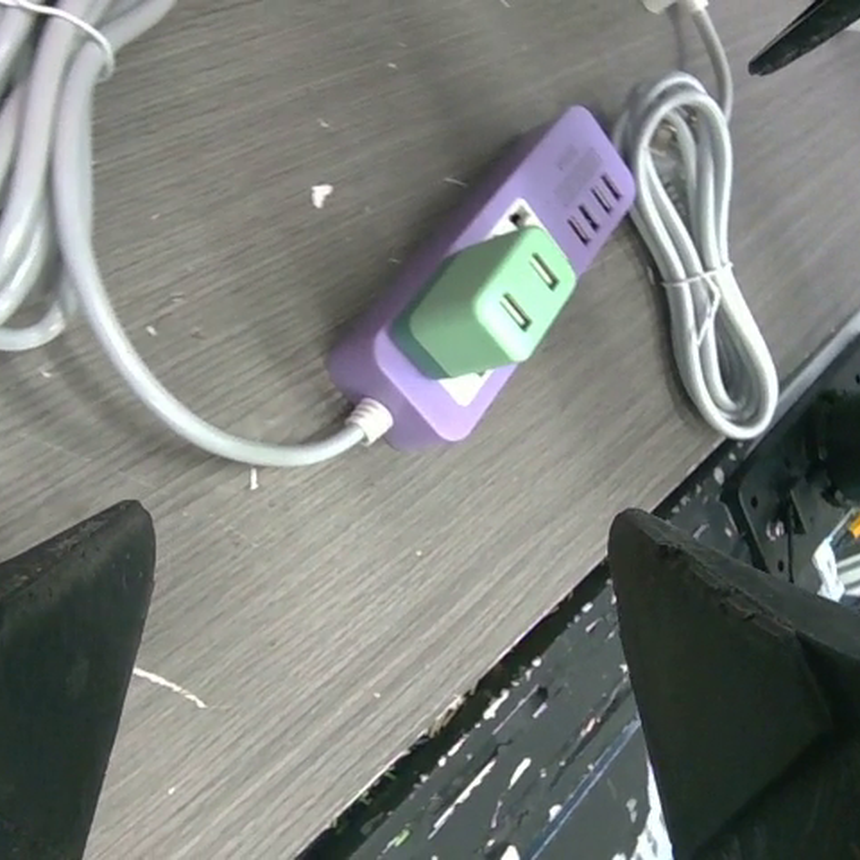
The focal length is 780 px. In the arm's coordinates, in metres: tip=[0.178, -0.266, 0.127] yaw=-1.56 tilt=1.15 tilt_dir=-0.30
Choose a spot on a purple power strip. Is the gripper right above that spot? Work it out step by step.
Purple power strip: pixel (558, 183)
Where the gripper would land: (181, 545)
Gap right in the image ≈ 0.131 m
Gap up in the image ≈ 0.143 m
Image right, in the arm's axes = (cos(yaw), sin(yaw)) = (cos(-1.56), sin(-1.56)) = (0.011, -1.000)
Image up, in the arm's axes = (-sin(yaw), cos(yaw)) = (1.000, 0.011)
Move = gap right × image right + gap up × image up = 0.131 × (0.011, -1.000) + 0.143 × (1.000, 0.011) = (0.144, -0.129) m
Target = tip + move = (0.178, -0.266) + (0.144, -0.129) = (0.322, -0.395) m
Distance to move = √(0.144² + (-0.129)²) = 0.193 m
Lined up (within 0.02 m)? 0.193 ≥ 0.02, so no
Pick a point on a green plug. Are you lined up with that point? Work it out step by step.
Green plug: pixel (484, 312)
Where the gripper would land: (181, 545)
Gap right in the image ≈ 0.057 m
Gap up in the image ≈ 0.063 m
Image right, in the arm's axes = (cos(yaw), sin(yaw)) = (cos(-1.56), sin(-1.56)) = (0.011, -1.000)
Image up, in the arm's axes = (-sin(yaw), cos(yaw)) = (1.000, 0.011)
Move = gap right × image right + gap up × image up = 0.057 × (0.011, -1.000) + 0.063 × (1.000, 0.011) = (0.064, -0.056) m
Target = tip + move = (0.178, -0.266) + (0.064, -0.056) = (0.242, -0.322) m
Distance to move = √(0.064² + (-0.056)²) = 0.085 m
Lined up (within 0.02 m)? 0.085 ≥ 0.02, so no
